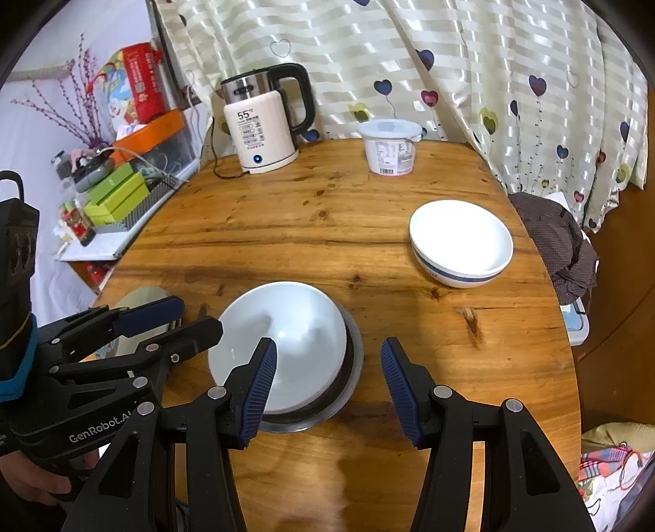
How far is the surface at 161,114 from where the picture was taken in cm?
55.9 cm.
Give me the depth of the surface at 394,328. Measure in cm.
23.7 cm.
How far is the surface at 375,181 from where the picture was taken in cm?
42.2 cm.
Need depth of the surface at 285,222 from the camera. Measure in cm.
37.9 cm.
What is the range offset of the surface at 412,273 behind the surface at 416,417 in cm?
20.8 cm.
